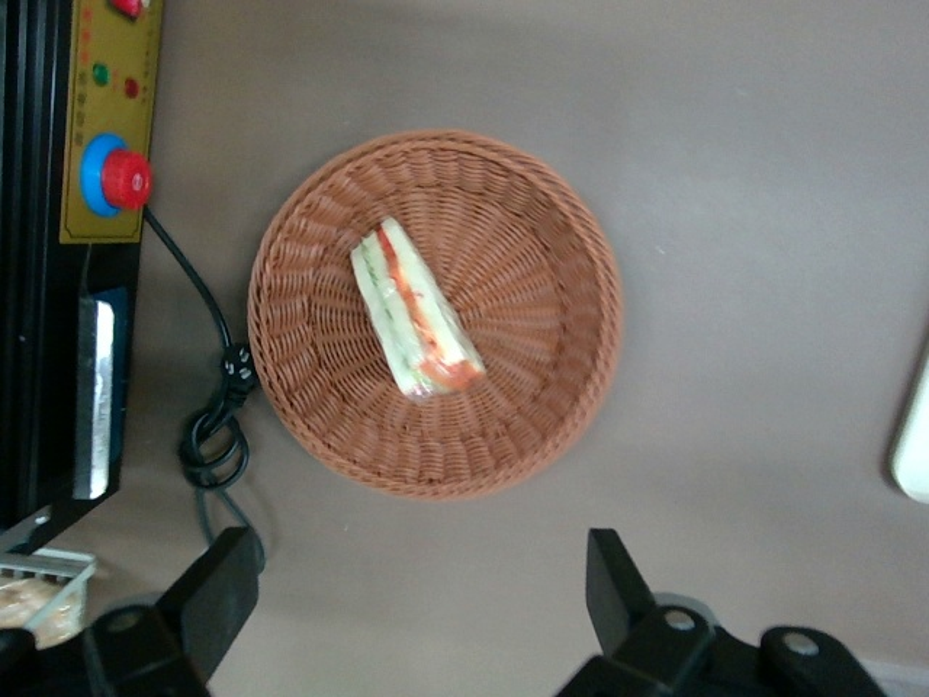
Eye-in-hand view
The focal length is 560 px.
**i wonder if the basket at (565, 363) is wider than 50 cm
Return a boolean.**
false

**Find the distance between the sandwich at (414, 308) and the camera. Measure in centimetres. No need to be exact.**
40 cm

